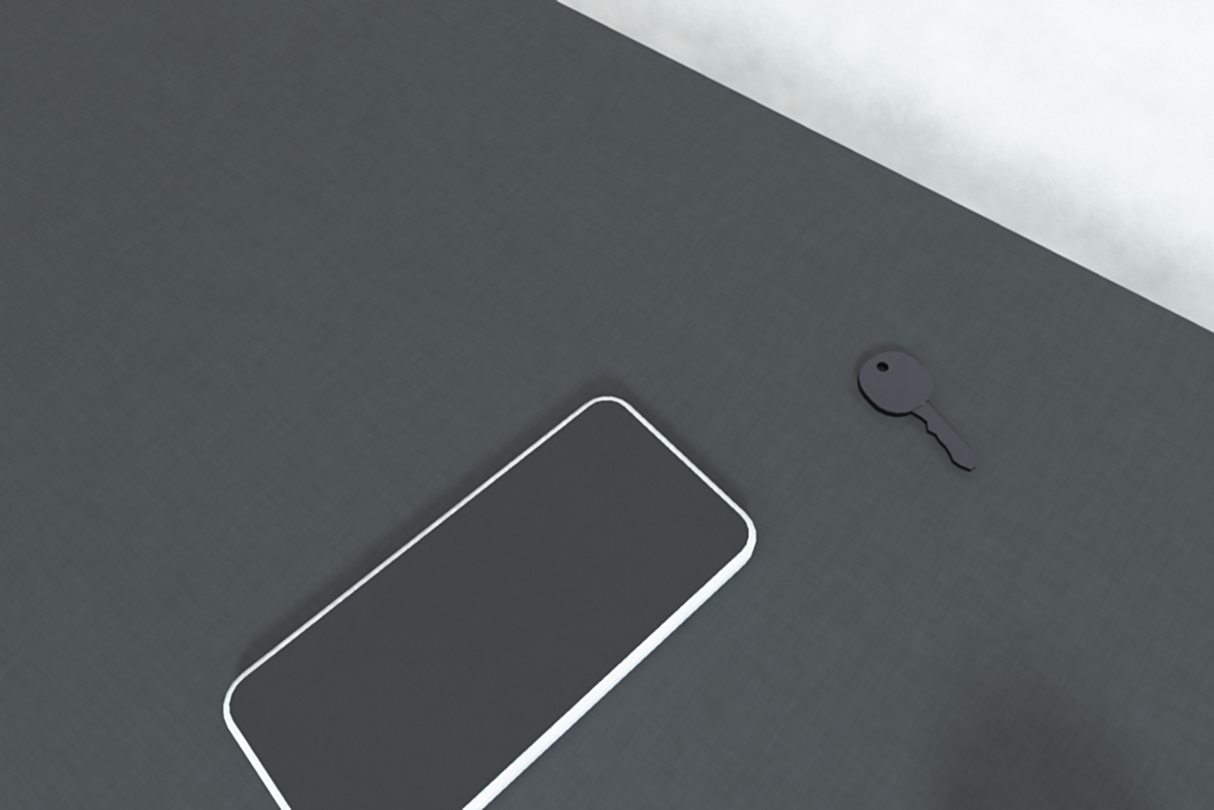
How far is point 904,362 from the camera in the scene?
298 mm

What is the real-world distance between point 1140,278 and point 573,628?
469 millimetres

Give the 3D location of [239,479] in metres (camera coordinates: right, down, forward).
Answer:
(-0.119, 0.024, 0.287)

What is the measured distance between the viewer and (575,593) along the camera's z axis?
25.6 cm

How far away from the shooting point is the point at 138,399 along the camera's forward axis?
303mm

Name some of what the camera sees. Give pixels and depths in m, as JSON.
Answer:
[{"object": "phone", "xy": [492, 625], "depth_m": 0.252}]

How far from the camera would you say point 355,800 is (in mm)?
230

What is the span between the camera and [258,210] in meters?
0.34

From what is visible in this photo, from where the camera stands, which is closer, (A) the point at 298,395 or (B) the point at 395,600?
(B) the point at 395,600

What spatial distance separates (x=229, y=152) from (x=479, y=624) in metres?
0.23

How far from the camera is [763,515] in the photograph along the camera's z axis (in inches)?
10.83

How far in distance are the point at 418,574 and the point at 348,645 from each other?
2.7 centimetres

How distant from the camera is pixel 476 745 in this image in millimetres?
236

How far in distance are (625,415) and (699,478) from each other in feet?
0.10

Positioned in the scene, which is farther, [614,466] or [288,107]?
[288,107]

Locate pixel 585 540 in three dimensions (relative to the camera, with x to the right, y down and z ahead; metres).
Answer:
(-0.006, 0.040, 0.264)

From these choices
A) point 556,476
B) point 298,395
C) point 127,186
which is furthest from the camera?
point 127,186

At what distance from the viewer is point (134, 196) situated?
0.35 m
